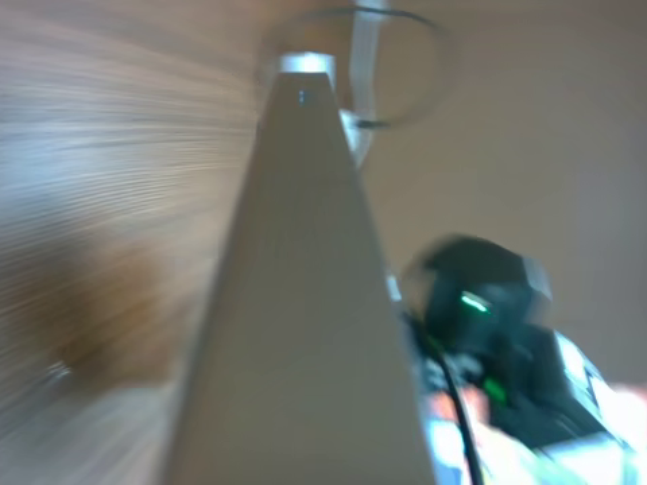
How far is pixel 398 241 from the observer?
95.4 cm

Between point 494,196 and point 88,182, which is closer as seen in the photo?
point 88,182

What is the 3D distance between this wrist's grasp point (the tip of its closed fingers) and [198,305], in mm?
239

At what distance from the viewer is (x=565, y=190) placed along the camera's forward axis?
2.831ft

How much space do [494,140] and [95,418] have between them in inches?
33.04

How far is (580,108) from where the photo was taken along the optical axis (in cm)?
82.9

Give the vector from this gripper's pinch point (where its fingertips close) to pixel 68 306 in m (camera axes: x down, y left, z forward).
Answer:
(-0.004, 0.114, 0.102)

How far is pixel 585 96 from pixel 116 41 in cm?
86.6

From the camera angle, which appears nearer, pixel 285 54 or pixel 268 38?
pixel 268 38

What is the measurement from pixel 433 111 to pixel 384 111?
0.095 m

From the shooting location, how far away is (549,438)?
29.3cm

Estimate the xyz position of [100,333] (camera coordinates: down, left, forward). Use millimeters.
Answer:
(47, 115, 220)

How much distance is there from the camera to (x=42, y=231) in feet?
0.588

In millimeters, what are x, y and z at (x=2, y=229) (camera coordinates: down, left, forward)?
(-5, 123, 161)

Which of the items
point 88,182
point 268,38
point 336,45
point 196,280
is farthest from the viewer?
point 336,45

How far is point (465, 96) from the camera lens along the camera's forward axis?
85.9cm

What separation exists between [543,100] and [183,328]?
810 mm

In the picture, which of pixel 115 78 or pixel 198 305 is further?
pixel 198 305

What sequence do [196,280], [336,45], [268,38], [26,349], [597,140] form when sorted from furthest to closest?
1. [597,140]
2. [336,45]
3. [268,38]
4. [196,280]
5. [26,349]

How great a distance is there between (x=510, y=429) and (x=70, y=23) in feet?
1.125

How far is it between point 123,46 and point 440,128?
29.71 inches

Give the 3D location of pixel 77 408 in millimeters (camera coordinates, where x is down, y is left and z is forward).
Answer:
(82, 121, 208)

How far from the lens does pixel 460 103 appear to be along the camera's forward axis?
86.3 cm

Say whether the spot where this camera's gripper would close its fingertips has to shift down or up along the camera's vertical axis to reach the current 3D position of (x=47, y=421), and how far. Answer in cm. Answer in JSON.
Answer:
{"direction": "down", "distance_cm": 4.7}

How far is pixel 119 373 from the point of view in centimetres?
23.8

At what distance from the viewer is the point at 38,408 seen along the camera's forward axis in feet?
0.610

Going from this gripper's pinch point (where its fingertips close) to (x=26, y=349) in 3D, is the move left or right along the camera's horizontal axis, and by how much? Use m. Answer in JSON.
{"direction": "left", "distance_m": 0.120}
